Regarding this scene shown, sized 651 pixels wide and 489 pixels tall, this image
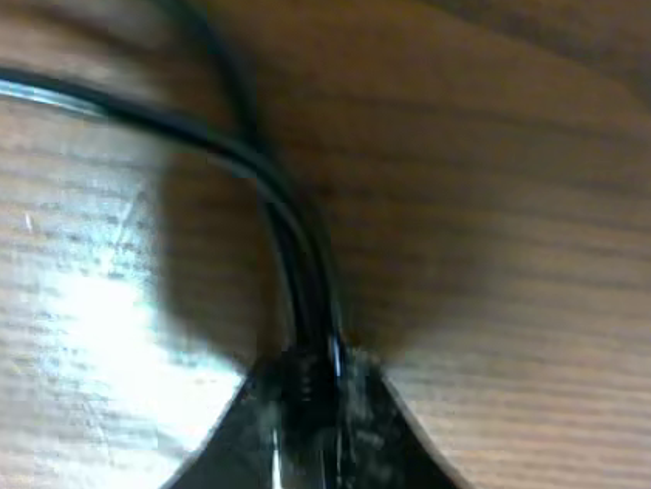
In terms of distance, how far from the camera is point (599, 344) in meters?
0.10

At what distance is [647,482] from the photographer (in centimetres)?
11.1

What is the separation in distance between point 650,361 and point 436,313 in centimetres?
4.4

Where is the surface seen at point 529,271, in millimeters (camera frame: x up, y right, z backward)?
(-5, 36, -90)

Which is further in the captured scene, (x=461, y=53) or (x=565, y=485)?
(x=565, y=485)

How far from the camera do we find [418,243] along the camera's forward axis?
0.09 metres

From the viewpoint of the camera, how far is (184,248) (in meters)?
0.09

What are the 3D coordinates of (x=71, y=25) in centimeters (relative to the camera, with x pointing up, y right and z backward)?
(3.2, -3.7, -7.1)

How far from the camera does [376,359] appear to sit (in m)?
0.10

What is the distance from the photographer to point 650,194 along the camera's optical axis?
8.6cm

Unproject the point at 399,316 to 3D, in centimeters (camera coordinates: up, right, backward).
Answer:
(-1.3, 1.3, -9.2)

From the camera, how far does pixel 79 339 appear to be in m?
0.09

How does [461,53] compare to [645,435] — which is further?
[645,435]

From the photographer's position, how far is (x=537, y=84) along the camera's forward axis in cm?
7.8

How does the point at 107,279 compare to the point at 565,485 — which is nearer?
the point at 107,279

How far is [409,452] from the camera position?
63 mm

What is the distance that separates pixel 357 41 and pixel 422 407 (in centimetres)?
6.9

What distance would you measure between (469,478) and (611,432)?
1.19 inches

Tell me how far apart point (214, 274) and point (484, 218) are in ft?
0.16

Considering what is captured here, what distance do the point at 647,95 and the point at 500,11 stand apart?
1.09 inches

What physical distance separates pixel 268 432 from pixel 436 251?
1.62 inches
